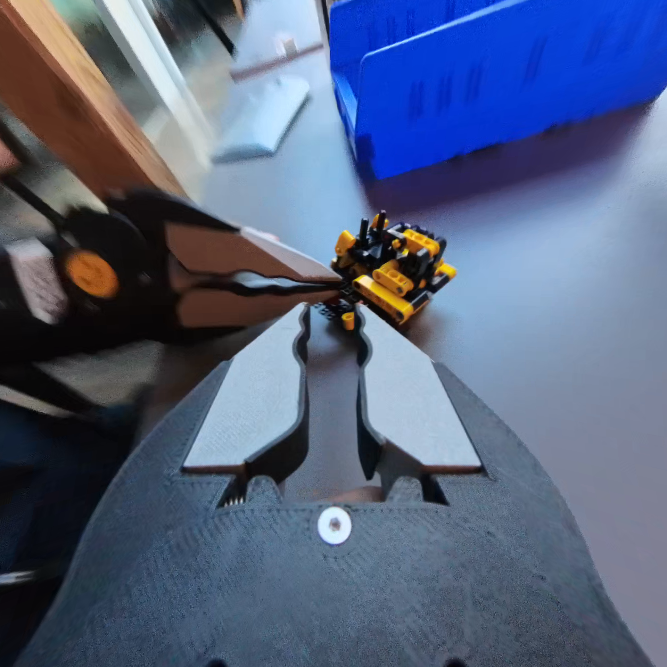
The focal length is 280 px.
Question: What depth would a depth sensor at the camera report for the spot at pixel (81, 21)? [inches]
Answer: 118.4

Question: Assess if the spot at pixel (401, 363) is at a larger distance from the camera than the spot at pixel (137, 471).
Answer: yep

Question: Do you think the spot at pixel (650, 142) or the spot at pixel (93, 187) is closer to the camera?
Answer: spot at pixel (650, 142)

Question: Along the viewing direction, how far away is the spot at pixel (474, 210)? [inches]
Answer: 9.5

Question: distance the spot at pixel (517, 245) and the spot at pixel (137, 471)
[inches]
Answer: 10.1

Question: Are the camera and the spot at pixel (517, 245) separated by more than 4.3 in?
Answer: yep

